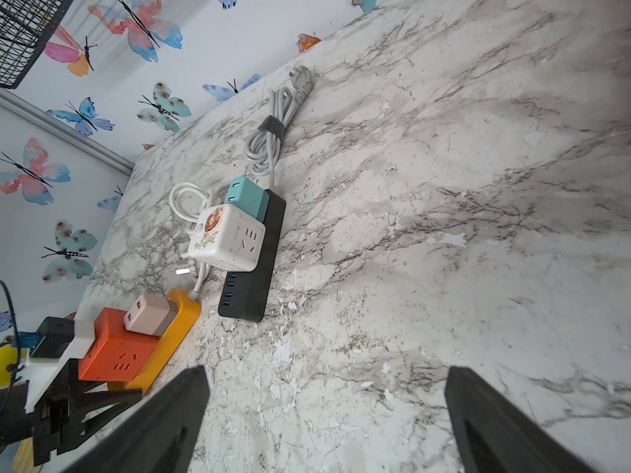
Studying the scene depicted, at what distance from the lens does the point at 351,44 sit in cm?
42.7

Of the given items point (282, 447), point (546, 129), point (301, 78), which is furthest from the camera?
point (301, 78)

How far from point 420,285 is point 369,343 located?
6.9cm

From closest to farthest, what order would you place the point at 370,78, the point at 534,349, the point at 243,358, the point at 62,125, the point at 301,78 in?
1. the point at 534,349
2. the point at 243,358
3. the point at 370,78
4. the point at 301,78
5. the point at 62,125

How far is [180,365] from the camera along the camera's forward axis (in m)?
0.375

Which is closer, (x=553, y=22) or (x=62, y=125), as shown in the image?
(x=553, y=22)

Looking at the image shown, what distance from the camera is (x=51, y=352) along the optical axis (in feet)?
0.944

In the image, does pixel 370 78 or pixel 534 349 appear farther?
pixel 370 78

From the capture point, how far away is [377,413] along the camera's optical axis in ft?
0.731

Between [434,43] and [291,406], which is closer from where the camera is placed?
[291,406]

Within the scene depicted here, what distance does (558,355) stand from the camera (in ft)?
0.581

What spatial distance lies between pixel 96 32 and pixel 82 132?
32.3 cm

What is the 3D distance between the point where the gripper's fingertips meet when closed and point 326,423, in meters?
0.182

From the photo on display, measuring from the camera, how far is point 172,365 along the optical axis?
1.258 ft

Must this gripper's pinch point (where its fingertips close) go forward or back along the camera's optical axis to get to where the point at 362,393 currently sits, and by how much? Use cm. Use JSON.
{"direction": "forward", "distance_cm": 13.9}

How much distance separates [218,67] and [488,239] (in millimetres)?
590

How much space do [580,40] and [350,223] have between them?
0.870 feet

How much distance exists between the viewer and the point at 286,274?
13.05 inches

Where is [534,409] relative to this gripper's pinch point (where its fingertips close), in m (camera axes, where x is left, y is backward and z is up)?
(-0.144, -0.079, -0.057)

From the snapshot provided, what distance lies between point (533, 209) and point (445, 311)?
105mm

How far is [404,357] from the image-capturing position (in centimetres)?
22.6

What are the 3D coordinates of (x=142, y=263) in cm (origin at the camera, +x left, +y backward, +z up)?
(35.3, -54.5, -5.1)

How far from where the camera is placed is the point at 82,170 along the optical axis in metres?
0.735

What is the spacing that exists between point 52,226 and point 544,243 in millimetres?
964

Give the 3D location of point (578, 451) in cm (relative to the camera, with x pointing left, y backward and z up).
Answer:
(-15.9, -15.9, -12.2)

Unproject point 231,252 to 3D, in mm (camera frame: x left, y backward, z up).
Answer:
(89, -282, -15)

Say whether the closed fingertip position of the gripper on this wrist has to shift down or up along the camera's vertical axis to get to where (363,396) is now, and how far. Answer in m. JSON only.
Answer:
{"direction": "down", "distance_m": 0.081}
